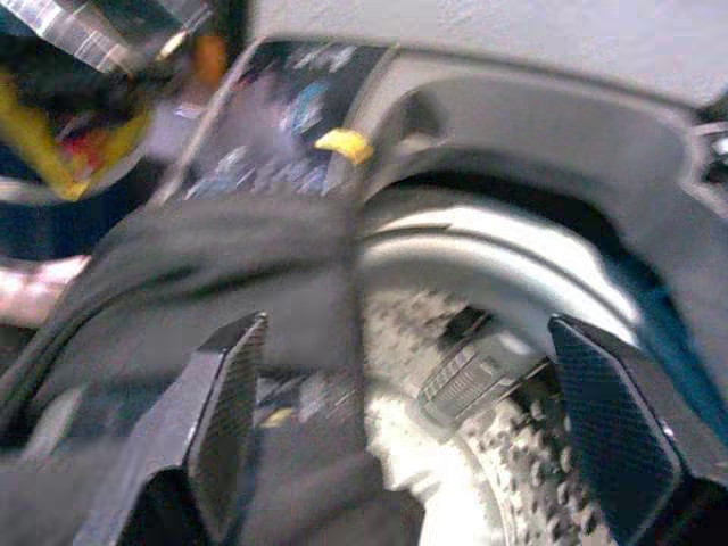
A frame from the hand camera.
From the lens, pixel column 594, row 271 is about 38.6cm away.
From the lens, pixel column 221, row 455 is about 7.9cm away.
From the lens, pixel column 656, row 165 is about 33.7cm away.
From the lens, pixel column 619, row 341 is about 9.4cm away.
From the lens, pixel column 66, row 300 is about 19.7cm away.
